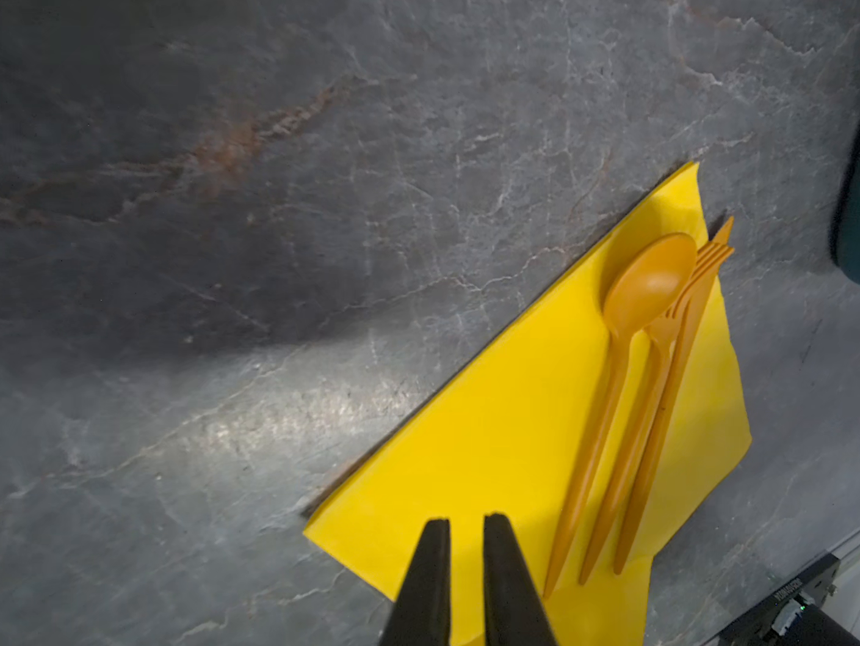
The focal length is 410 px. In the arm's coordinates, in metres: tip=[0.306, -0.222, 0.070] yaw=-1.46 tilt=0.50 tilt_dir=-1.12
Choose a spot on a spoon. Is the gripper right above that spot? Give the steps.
Spoon: pixel (649, 285)
Going straight down, the gripper lands at: (378, 418)
Offset right in the image ≈ 0.107 m
Offset up in the image ≈ 0.036 m
Image right, in the arm's axes = (cos(yaw), sin(yaw)) = (cos(-1.46), sin(-1.46)) = (0.111, -0.994)
Image up, in the arm's axes = (-sin(yaw), cos(yaw)) = (0.994, 0.111)
Move = offset right × image right + offset up × image up = 0.107 × (0.111, -0.994) + 0.036 × (0.994, 0.111) = (0.048, -0.102) m
Goal = tip + move = (0.306, -0.222) + (0.048, -0.102) = (0.354, -0.324) m
Distance to move = √(0.048² + (-0.102)²) = 0.113 m
Lined up (within 0.02 m)? 0.113 ≥ 0.02, so no
